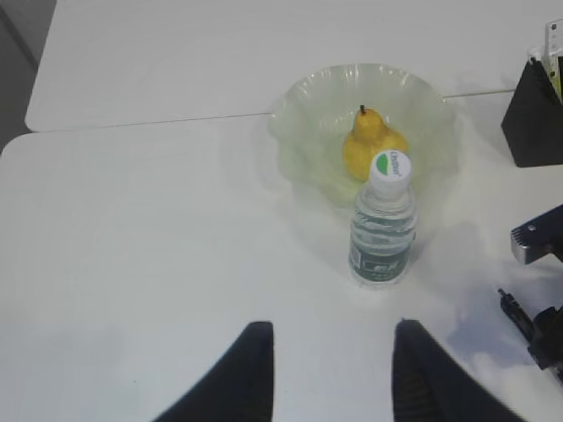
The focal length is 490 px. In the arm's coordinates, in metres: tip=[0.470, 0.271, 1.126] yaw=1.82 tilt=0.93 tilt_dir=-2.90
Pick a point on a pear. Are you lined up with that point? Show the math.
Pear: pixel (368, 141)
Where the gripper would land if lowered vertically: below the picture
Gap right in the picture ≈ 0.045 m
Gap up in the picture ≈ 0.328 m
Picture right, in the arm's axes = (cos(yaw), sin(yaw)) = (cos(1.82), sin(1.82)) = (-0.247, 0.969)
Picture up, in the arm's axes = (-sin(yaw), cos(yaw)) = (-0.969, -0.247)
Move = gap right × picture right + gap up × picture up = 0.045 × (-0.247, 0.969) + 0.328 × (-0.969, -0.247) = (-0.329, -0.037) m
Goal = tip + move = (0.470, 0.271) + (-0.329, -0.037) = (0.141, 0.234) m
Length of the move = √((-0.329)² + (-0.037)²) = 0.331 m
Lined up (within 0.02 m)? 0.331 ≥ 0.02, so no
